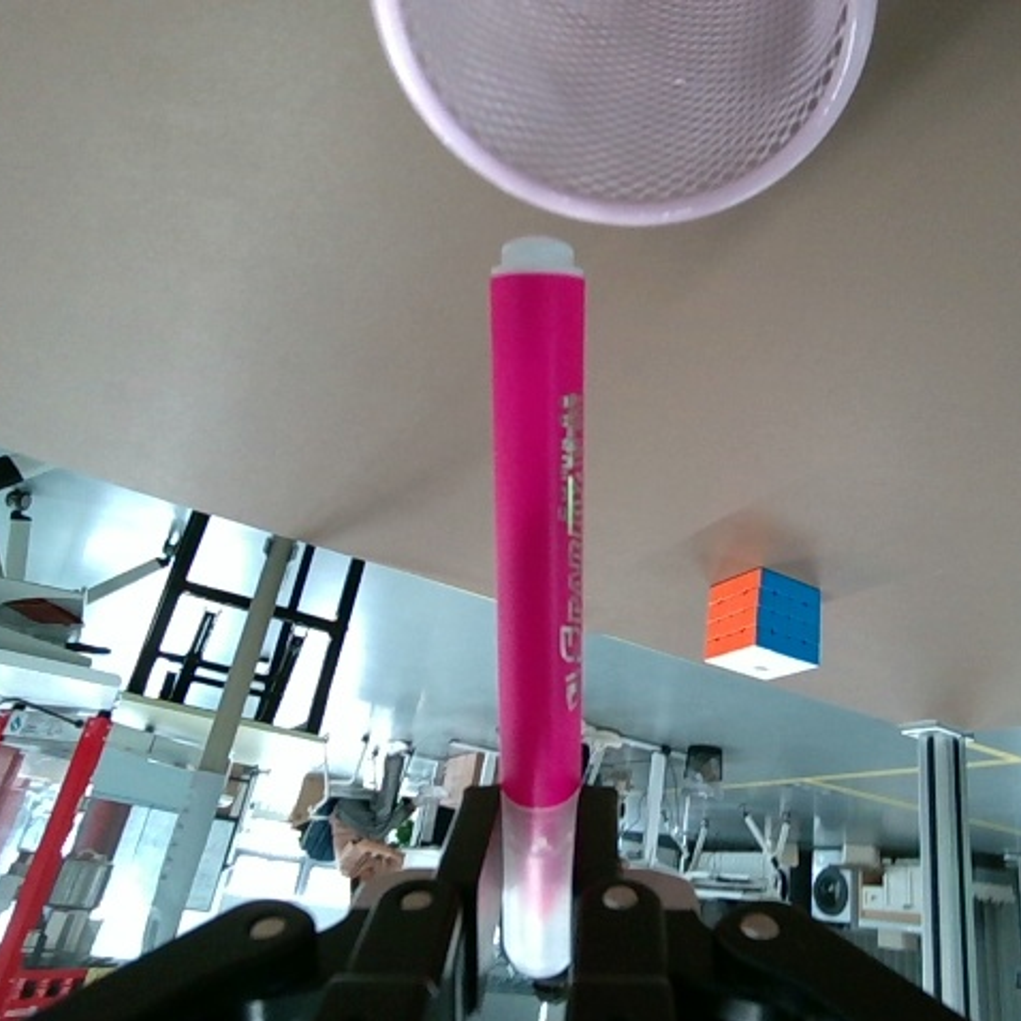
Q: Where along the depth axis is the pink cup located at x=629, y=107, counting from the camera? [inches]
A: ~7 inches
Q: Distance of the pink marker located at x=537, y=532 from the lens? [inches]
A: ~5 inches
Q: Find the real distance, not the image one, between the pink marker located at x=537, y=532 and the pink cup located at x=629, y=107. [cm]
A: ~11 centimetres
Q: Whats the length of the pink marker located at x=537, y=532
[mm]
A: ~128 millimetres
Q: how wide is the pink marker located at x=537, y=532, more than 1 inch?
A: No
